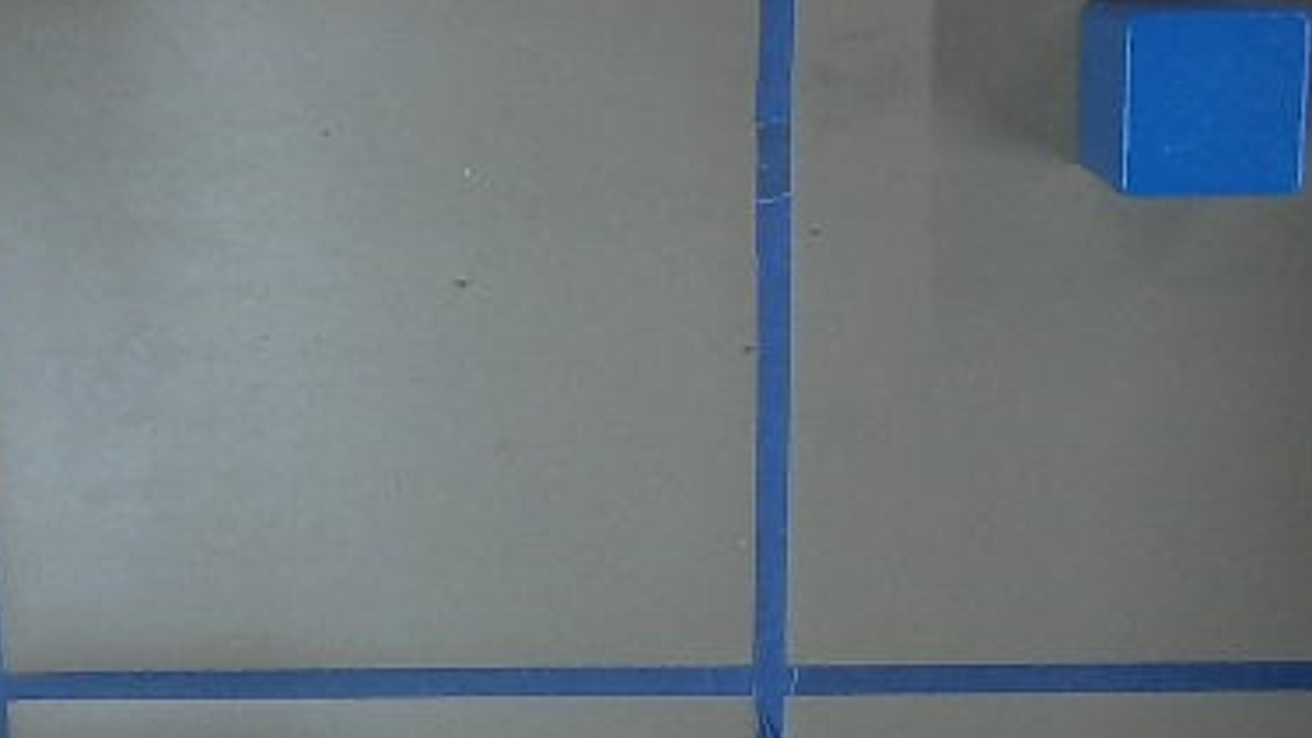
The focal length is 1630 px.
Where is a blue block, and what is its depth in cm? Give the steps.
Pixel: (1191, 82)
Edge pixels: (1079, 96), (1306, 96)
Size in the image = 1306 - 1079 = 227 px
Actual size ≈ 6.1 cm
Distance = focal length × actual size / size in the image = 1630 × 6.1 / 227 = 43.8 cm
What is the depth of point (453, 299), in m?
0.486
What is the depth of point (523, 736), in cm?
51.5
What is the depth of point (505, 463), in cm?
49.7
